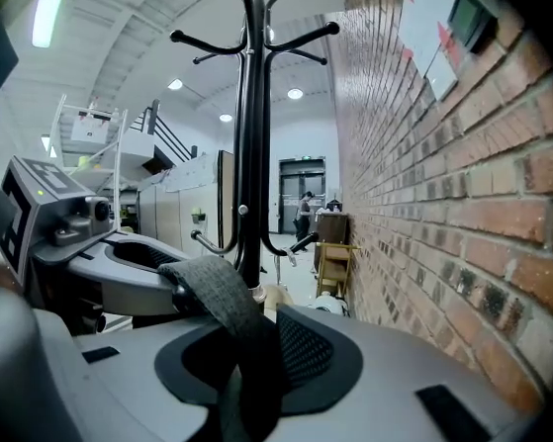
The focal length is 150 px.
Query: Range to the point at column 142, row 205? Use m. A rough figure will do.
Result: About 2.53 metres
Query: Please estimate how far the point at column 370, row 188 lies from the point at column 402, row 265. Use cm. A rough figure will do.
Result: About 70 centimetres
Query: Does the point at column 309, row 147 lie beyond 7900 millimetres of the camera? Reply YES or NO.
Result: NO
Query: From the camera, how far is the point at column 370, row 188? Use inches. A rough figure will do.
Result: About 39 inches
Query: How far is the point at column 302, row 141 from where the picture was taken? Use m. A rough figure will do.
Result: About 4.96 metres
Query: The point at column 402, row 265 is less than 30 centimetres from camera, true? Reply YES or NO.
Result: NO
